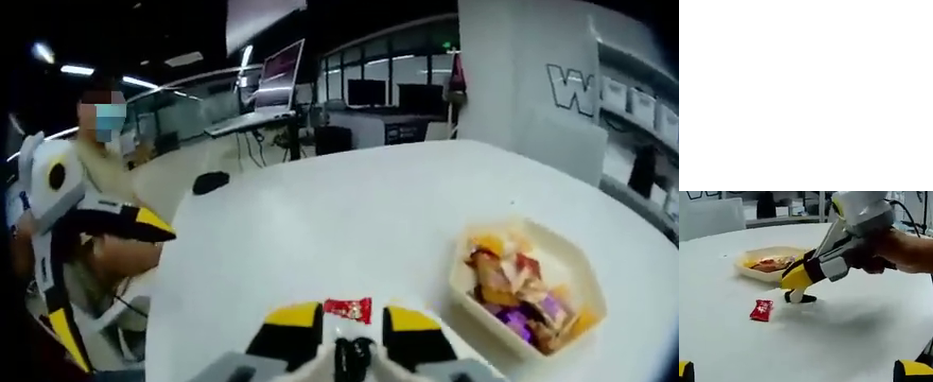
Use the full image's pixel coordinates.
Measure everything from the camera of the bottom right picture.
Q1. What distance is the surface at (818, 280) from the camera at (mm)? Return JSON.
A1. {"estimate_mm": 226}

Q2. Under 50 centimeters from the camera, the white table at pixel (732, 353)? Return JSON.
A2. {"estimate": true}

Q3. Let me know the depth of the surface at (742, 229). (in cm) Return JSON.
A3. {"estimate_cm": 114.9}

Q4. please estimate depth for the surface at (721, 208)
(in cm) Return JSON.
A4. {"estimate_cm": 103.1}

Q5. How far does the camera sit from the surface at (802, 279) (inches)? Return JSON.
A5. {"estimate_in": 9.0}

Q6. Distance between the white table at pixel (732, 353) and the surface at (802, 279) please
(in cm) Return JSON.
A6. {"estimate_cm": 13.9}

